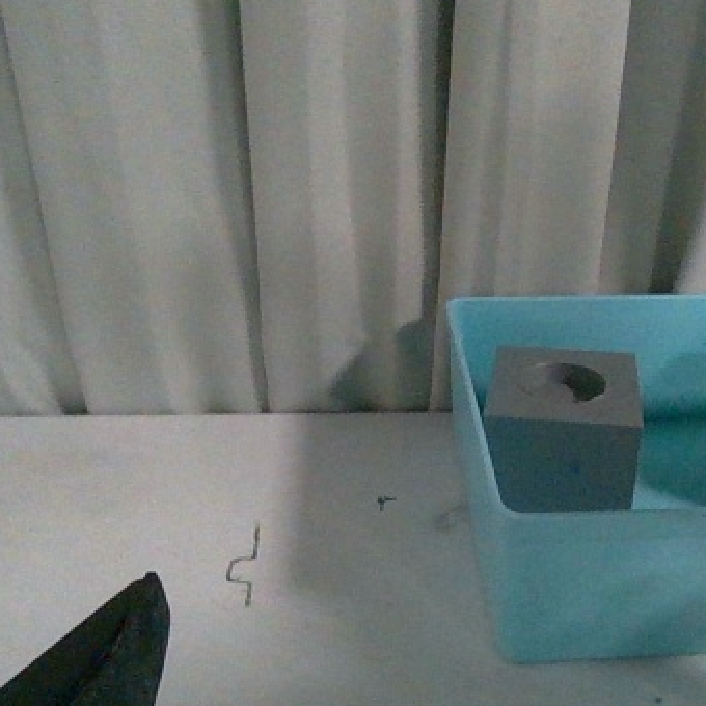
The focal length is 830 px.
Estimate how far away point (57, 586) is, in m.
0.48
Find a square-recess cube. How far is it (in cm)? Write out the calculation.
Position in the image: (563, 420)
Opposite edges: (484, 428), (642, 428)
Size in pixels = 642 − 484 = 158 px
Real size ≈ 8.7 cm
Depth = focal length × real size ÷ size in pixels = 830 × 8.7 ÷ 158 = 45.7 cm
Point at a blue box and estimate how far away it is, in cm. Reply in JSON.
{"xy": [692, 572], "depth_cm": 38.9}
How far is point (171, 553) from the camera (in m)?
0.50
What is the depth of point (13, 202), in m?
0.54
